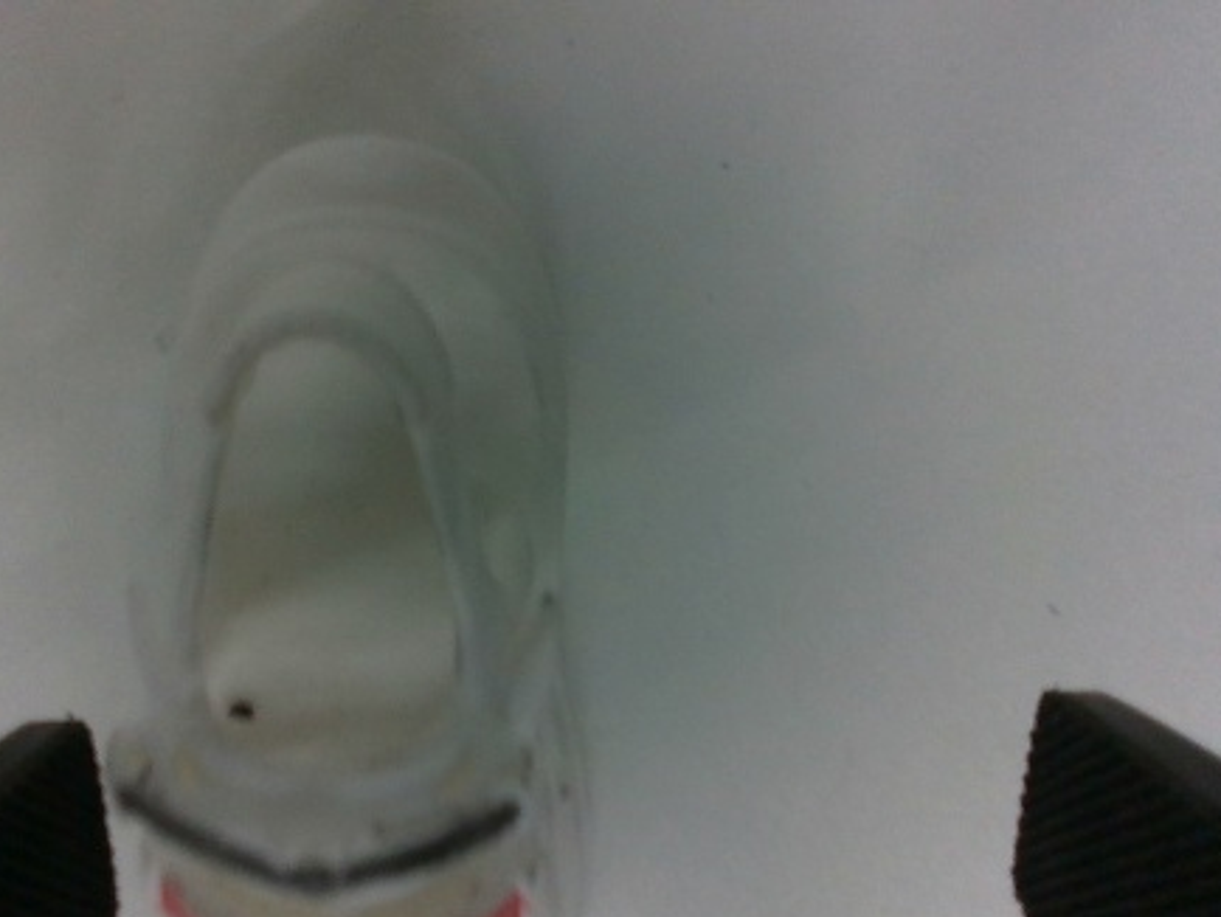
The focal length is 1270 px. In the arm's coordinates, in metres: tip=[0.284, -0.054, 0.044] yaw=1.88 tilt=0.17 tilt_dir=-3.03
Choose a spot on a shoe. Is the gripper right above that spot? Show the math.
Shoe: pixel (347, 772)
Spot straight below the gripper: (552, 693)
Offset right in the picture ≈ -0.023 m
Offset up in the picture ≈ 0.002 m
Picture right, in the arm's axes = (cos(yaw), sin(yaw)) = (cos(1.88), sin(1.88)) = (-0.304, 0.953)
Picture up, in the arm's axes = (-sin(yaw), cos(yaw)) = (-0.953, -0.304)
Move = offset right × picture right + offset up × picture up = -0.023 × (-0.304, 0.953) + 0.002 × (-0.953, -0.304) = (0.005, -0.023) m
New position = tip + move = (0.284, -0.054) + (0.005, -0.023) = (0.289, -0.077) m
Length of the move = √(0.005² + (-0.023)²) = 0.024 m
Lined up (within 0.02 m)? 0.024 ≥ 0.02, so no
